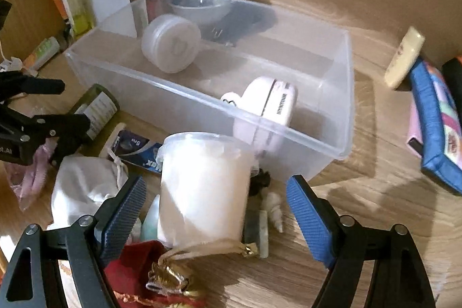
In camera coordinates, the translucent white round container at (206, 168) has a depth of 110 mm.
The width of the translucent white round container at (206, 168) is 51 mm.
